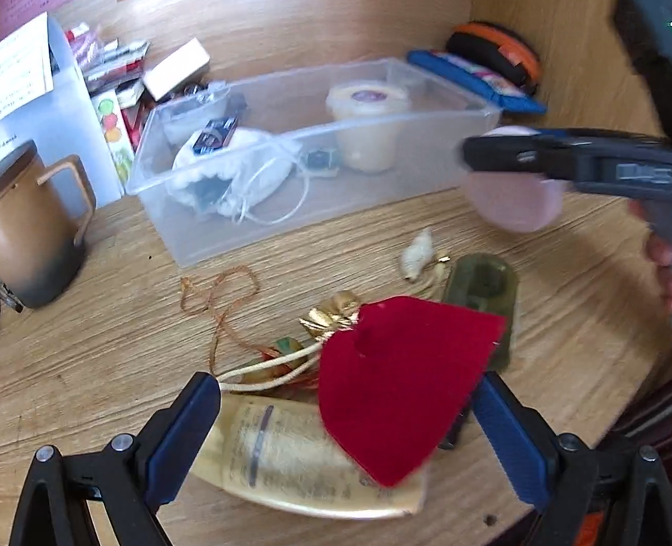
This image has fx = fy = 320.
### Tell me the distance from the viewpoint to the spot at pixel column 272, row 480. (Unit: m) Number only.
0.100

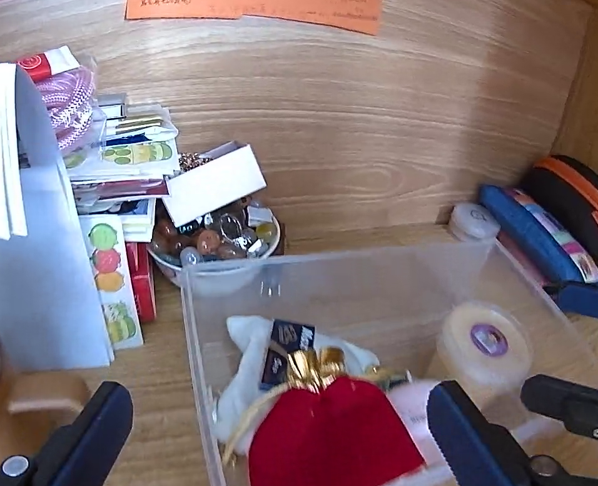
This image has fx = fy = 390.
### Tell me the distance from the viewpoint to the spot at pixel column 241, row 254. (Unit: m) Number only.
0.277

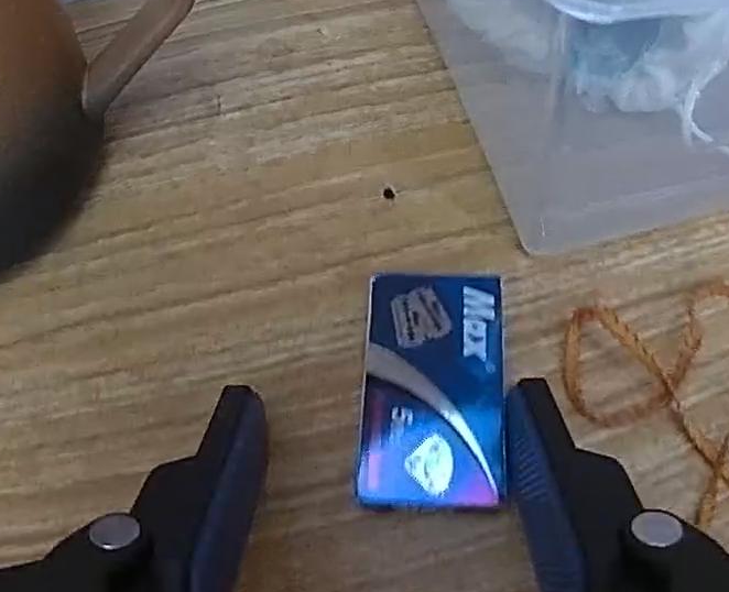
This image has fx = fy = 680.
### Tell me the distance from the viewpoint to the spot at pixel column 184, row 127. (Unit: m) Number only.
0.174

